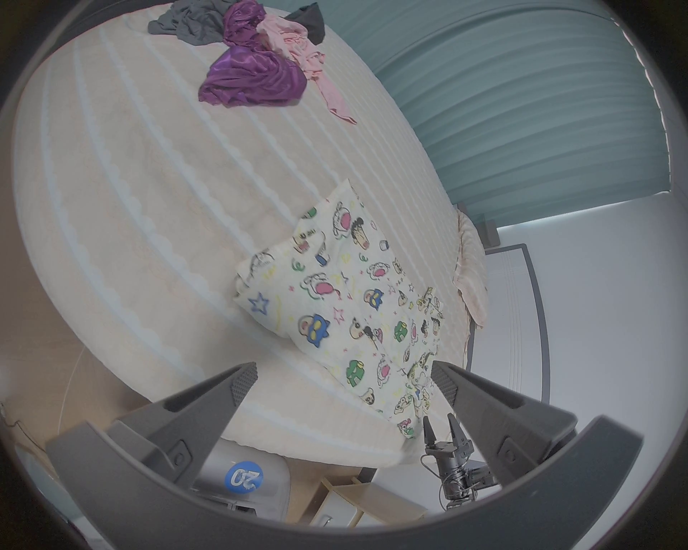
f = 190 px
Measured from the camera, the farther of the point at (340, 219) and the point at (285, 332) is the point at (340, 219).
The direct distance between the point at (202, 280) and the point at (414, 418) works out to 50.6 cm.
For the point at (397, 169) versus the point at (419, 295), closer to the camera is the point at (419, 295).
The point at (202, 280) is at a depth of 17.3 cm.
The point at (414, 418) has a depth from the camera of 36.1 cm.
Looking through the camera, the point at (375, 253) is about 37.9 cm away.
